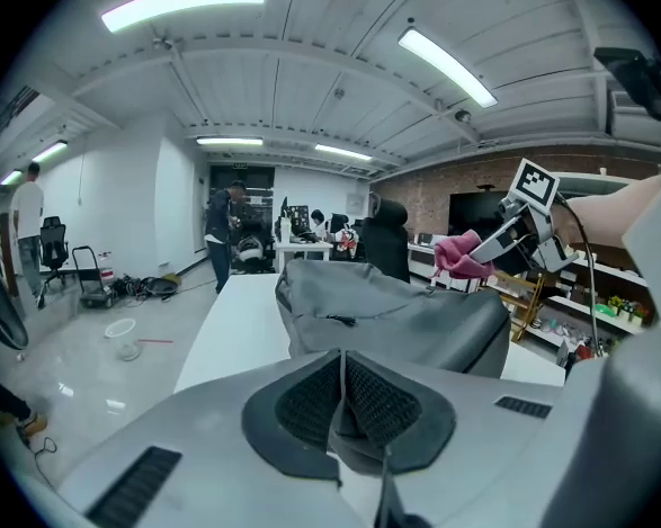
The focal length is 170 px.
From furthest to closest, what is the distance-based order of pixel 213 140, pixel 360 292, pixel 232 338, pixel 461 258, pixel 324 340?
pixel 213 140 → pixel 360 292 → pixel 232 338 → pixel 461 258 → pixel 324 340

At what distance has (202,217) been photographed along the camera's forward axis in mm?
3824

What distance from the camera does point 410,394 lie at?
6.2 centimetres

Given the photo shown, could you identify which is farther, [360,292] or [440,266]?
[360,292]

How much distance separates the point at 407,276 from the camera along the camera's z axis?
103.7cm

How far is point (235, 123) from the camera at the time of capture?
97.86 inches

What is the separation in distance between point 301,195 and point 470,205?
4.097 m

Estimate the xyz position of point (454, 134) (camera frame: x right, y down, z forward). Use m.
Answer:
(2.135, -2.326, 2.156)

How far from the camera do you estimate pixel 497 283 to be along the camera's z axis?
76.11 inches

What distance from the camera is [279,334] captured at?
0.314 m

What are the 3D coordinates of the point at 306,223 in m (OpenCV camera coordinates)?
(-0.252, -0.431, 1.787)

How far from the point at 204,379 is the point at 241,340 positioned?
102 mm

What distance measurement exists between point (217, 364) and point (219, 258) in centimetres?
212.1

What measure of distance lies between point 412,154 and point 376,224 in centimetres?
392.3

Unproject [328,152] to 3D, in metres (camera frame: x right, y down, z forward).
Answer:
(-0.088, -2.815, 3.894)

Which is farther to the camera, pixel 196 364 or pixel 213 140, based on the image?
pixel 213 140

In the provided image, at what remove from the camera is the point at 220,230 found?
1.872 metres

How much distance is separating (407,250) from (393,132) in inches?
116.47

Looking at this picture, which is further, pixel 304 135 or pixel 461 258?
pixel 304 135

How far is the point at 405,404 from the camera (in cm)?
6.2

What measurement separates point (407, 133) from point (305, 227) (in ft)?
9.124

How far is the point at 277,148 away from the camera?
140.04 inches

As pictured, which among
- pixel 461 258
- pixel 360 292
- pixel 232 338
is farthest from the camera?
pixel 360 292
